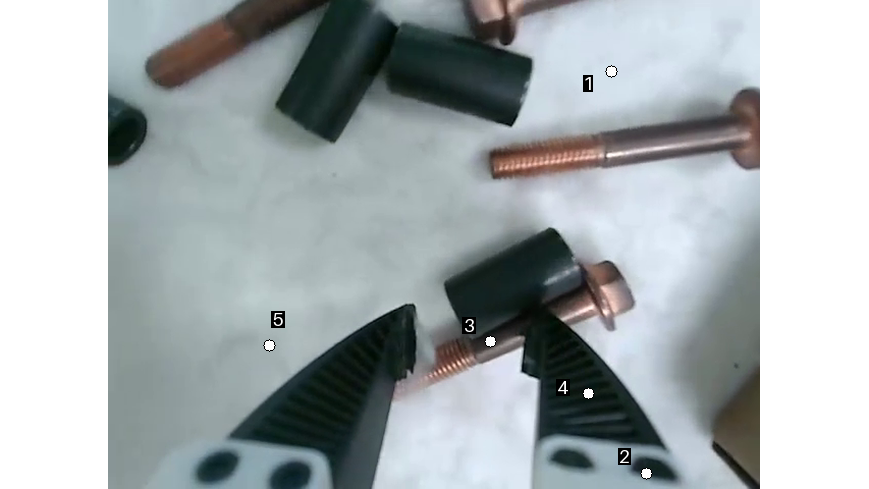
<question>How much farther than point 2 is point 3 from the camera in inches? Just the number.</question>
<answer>2.1</answer>
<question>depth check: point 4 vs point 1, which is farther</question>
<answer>point 1</answer>
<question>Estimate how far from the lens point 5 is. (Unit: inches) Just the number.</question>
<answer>5.3</answer>
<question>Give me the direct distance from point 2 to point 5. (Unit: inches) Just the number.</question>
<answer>4.1</answer>
